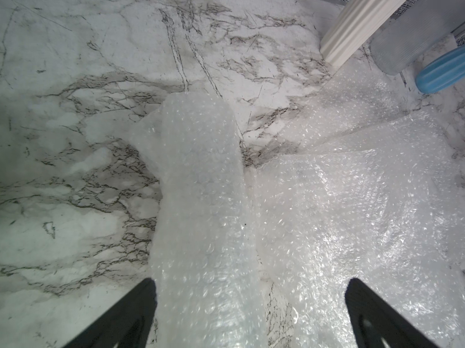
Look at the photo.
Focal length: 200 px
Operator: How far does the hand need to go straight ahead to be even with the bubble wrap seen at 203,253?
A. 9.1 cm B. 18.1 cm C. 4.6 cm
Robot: C
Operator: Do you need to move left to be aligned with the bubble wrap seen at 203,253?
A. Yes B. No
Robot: A
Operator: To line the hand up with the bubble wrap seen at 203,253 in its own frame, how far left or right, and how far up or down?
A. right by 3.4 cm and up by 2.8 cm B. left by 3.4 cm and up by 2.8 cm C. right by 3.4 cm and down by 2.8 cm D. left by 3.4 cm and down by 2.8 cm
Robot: D
